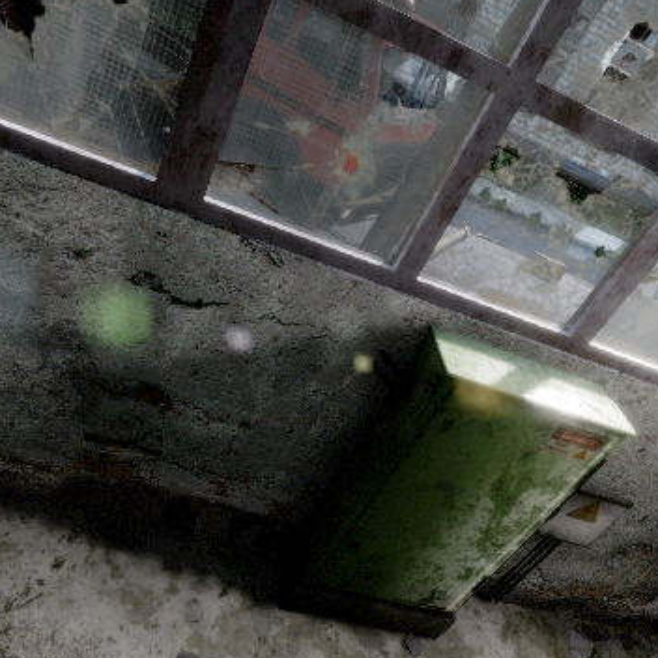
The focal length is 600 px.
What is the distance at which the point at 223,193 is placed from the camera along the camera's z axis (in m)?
9.50

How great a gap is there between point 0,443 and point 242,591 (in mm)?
2067

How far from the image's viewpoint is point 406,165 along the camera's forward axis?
9.66 metres

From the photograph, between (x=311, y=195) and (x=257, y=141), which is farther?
(x=257, y=141)

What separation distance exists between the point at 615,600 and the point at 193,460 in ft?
14.1

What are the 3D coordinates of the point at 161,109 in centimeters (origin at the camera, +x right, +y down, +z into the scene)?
(-274, -355, 978)

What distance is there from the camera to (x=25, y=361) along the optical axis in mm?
3668

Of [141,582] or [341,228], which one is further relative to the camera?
[341,228]

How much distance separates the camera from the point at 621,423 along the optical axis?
3.74 meters

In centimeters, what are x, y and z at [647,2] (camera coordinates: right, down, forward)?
(1255, -1285, 2466)

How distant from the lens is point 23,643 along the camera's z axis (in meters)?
3.57

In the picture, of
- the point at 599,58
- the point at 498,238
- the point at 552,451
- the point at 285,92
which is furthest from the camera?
the point at 599,58

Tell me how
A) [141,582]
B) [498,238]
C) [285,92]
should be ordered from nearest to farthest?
[141,582] → [285,92] → [498,238]

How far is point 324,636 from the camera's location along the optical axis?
449 cm

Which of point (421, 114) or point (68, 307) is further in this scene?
point (421, 114)

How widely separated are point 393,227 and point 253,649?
6645 millimetres

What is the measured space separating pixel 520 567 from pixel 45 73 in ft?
35.4

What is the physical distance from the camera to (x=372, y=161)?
844 cm

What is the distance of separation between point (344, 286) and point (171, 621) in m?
2.65

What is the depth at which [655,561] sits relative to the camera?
5348mm

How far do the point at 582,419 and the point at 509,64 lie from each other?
2018 mm

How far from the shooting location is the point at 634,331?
14.4 metres

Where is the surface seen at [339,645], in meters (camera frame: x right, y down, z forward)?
(0.07, 2.43, 4.48)
